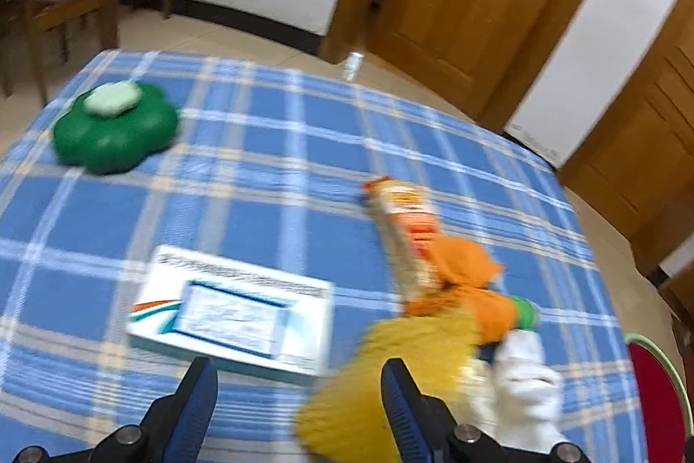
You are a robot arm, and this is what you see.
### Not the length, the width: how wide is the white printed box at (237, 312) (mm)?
50 millimeters

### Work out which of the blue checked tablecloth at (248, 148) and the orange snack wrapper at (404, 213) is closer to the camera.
The orange snack wrapper

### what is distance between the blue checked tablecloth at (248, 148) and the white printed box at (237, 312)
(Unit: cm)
13.9 centimeters

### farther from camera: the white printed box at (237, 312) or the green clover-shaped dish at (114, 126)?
The green clover-shaped dish

